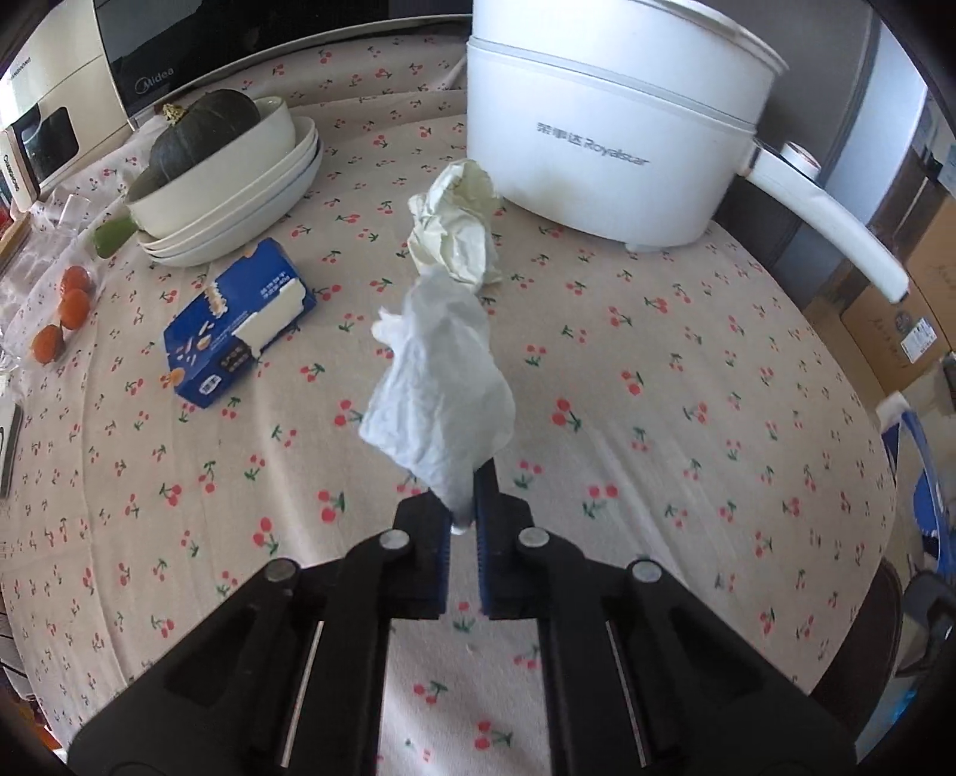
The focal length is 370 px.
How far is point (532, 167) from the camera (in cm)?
19.6
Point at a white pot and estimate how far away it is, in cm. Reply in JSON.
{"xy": [612, 117], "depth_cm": 14.4}
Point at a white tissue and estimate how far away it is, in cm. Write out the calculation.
Position in the image: (440, 416)
Edges: (388, 455), (488, 347)
Apparent size = sqrt((488 - 388)**2 + (455 - 347)**2) = 147 px
Real size ~ 3.9 cm
Depth = focal length * real size / apparent size = 370 * 3.9 / 147 = 9.8 cm
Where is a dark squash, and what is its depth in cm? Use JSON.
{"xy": [204, 128], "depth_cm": 15.9}
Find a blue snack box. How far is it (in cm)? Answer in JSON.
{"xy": [217, 338], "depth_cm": 15.3}
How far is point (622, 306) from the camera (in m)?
0.198
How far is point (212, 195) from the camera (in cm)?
17.2
